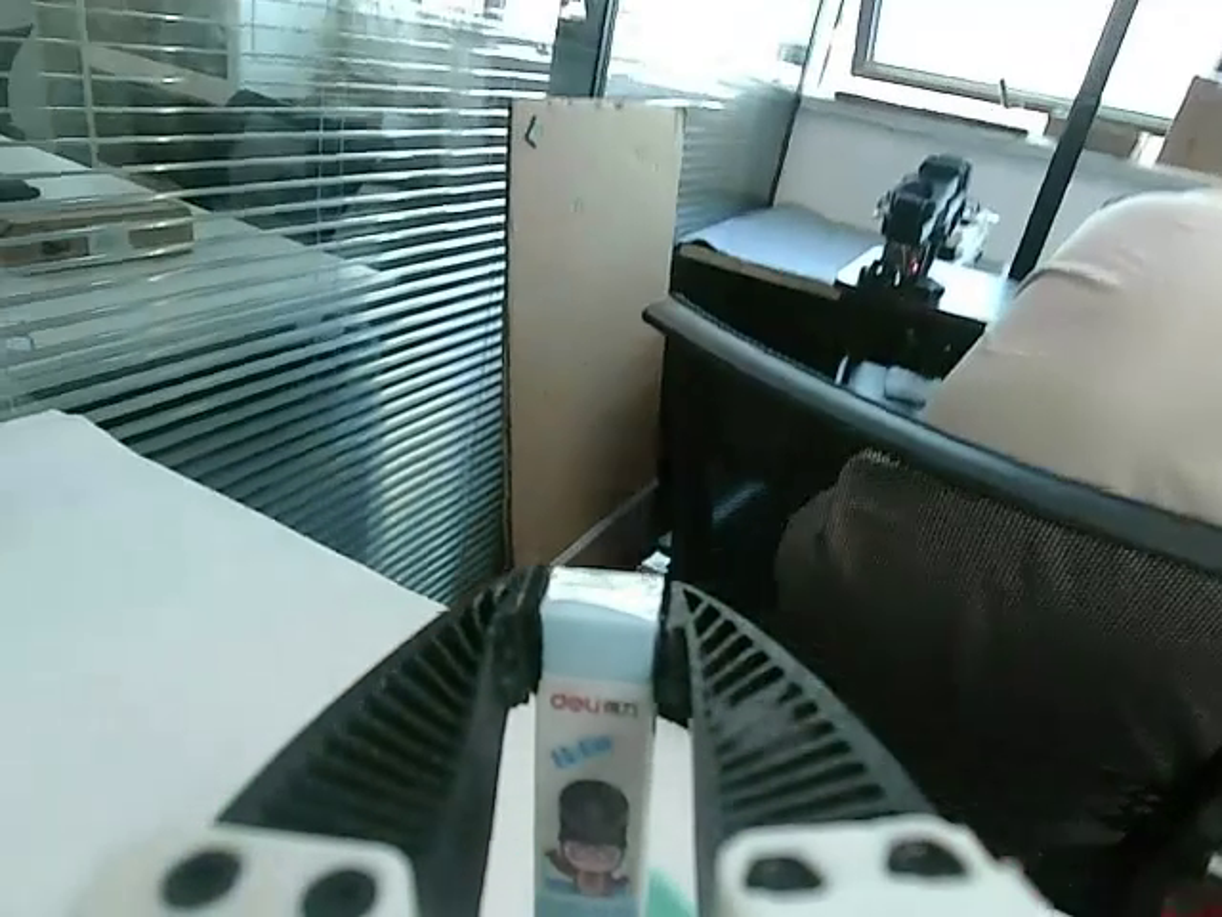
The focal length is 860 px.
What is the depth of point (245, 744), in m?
0.405
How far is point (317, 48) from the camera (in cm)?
80.8
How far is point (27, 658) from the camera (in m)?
0.426
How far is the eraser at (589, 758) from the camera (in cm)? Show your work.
Physical span ≈ 1.8 cm
Endpoints: (536, 758), (652, 760)
Span in the image = sqrt((652 - 536)^2 + (760 - 758)^2) = 116 px
Distance from the camera = focal length * physical span / span in the image = 860 * 1.8 / 116 = 13.3 cm
